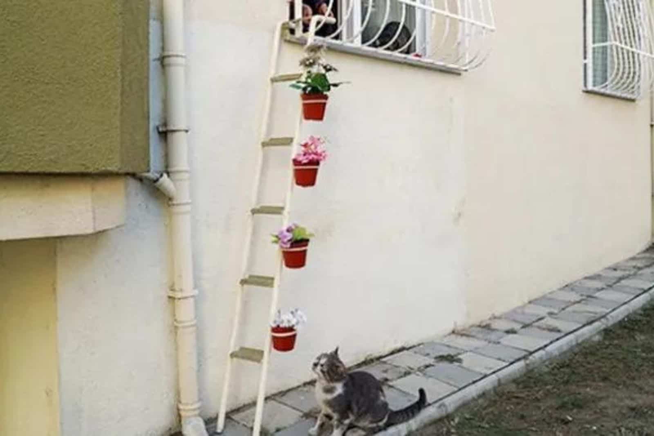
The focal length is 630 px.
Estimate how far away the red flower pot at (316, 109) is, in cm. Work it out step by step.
Edges: (300, 98), (328, 98)
Real size ≈ 14.4 cm
Size in pixels = 328 - 300 = 28 px
Distance = focal length · real size / size in pixels = 630 · 14.4 / 28 = 324.0 cm
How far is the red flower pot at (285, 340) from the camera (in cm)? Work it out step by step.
Edges: (271, 336), (297, 336)
Real size ≈ 13.0 cm
Size in pixels = 297 - 271 = 26 px
Distance = focal length · real size / size in pixels = 630 · 13.0 / 26 = 315.0 cm
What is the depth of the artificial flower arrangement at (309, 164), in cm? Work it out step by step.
Edges: (317, 136), (298, 186)
Real size ≈ 27.7 cm
Size in pixels = √((317 - 298)² + (186 - 136)²) = 53 px
Distance = focal length · real size / size in pixels = 630 · 27.7 / 53 = 329.3 cm
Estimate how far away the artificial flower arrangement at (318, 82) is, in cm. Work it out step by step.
Edges: (319, 43), (307, 120)
Real size ≈ 40.2 cm
Size in pixels = √((319 - 307)² + (120 - 43)²) = 78 px
Distance = focal length · real size / size in pixels = 630 · 40.2 / 78 = 324.7 cm
